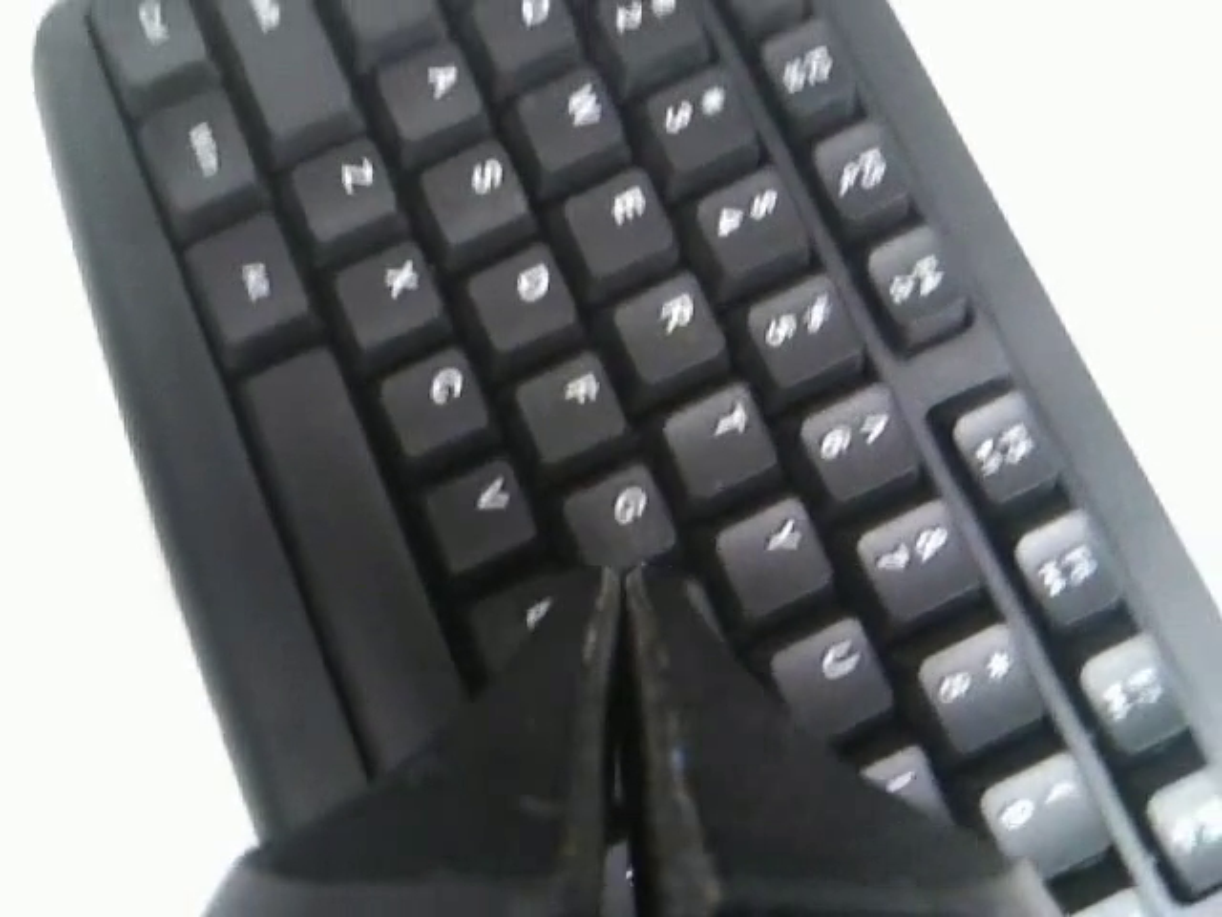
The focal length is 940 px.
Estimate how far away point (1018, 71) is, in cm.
17.5
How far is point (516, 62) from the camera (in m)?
0.155
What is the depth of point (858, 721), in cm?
13.6
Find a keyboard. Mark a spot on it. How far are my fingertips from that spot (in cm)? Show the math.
Where the fingertips would meet: at (621, 684), depth ~ 12.0 cm
Keyboard: at (478, 287), depth ~ 14.9 cm
Ahead = object depth - fingertip depth = 14.9 - 12.0 = 2.9 cm
Right of the fingertips ~ -2.2 cm
Down from the fingertips ~ -5.5 cm
Straight-line distance = sqrt(ahead**2 + right**2 + down**2) = sqrt(2.9**2 + (-2.2)**2 + (-5.5)**2) = 6.6 cm
